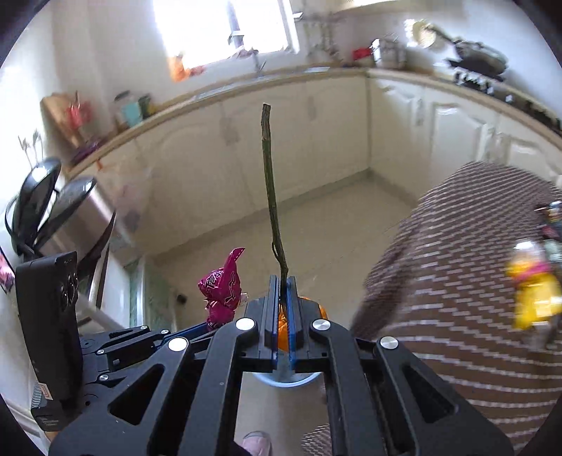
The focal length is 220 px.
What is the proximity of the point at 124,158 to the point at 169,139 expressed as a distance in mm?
237

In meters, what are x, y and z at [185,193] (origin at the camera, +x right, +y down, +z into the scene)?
(-0.480, -0.182, 1.023)

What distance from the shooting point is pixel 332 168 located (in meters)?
1.297

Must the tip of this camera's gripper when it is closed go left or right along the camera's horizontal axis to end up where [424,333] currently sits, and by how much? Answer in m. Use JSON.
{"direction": "right", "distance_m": 0.096}

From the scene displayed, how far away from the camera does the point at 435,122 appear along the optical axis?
73.7 cm

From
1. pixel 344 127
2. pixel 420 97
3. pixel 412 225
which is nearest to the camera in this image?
pixel 412 225

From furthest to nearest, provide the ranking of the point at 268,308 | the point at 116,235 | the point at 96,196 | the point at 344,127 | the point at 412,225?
the point at 344,127 → the point at 116,235 → the point at 96,196 → the point at 412,225 → the point at 268,308

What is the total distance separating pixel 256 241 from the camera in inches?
47.66

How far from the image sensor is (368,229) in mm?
1121

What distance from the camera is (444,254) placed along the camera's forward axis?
0.143 meters

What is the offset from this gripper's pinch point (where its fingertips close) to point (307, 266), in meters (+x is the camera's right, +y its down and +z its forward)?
(0.133, 0.144, 0.896)

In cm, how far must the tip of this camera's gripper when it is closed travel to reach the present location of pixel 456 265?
14.1

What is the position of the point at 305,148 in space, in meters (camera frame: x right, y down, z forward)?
(0.141, -0.446, 1.141)

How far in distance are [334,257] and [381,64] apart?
53.44 inches

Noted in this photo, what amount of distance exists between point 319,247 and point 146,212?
0.916 metres

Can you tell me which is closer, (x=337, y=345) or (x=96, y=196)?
(x=337, y=345)

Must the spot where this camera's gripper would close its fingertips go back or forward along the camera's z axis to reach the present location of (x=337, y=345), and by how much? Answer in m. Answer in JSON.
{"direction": "back", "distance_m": 0.067}

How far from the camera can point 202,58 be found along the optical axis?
110.1 cm

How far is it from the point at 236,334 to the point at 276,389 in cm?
78.3

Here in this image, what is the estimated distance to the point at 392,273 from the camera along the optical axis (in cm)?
21.4

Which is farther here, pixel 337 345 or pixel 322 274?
pixel 322 274

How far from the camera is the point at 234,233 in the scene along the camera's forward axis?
1294mm

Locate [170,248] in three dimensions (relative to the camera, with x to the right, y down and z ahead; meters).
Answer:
(-0.652, 0.116, 1.171)

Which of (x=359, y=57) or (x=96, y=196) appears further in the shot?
(x=359, y=57)

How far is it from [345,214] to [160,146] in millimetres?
1057

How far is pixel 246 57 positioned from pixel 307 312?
1.580 meters

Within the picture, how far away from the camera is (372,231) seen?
110.1 cm
